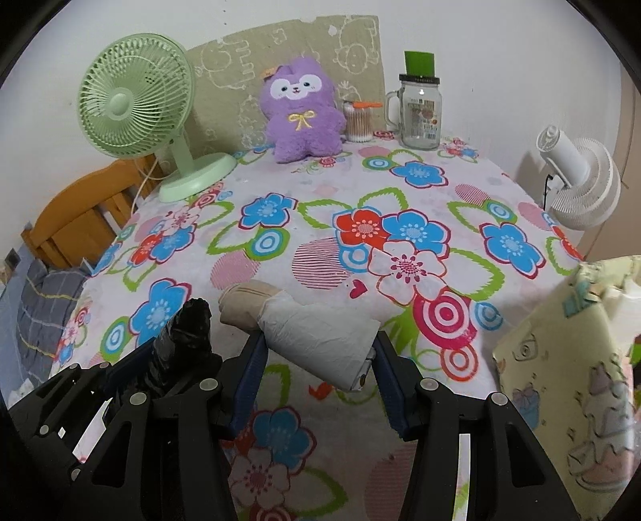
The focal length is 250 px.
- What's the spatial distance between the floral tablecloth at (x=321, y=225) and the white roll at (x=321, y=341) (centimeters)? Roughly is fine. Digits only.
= 17
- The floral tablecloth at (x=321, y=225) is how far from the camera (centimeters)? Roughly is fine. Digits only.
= 26
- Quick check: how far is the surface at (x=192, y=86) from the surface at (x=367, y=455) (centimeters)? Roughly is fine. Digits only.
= 45
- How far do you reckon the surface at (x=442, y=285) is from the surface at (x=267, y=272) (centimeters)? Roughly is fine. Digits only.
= 15
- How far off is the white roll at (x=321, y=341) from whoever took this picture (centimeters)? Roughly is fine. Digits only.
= 11
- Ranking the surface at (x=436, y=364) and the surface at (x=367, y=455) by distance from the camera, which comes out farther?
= surface at (x=436, y=364)
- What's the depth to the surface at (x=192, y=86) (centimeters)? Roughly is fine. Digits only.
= 25
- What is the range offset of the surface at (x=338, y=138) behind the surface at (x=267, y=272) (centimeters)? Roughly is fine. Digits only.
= 16
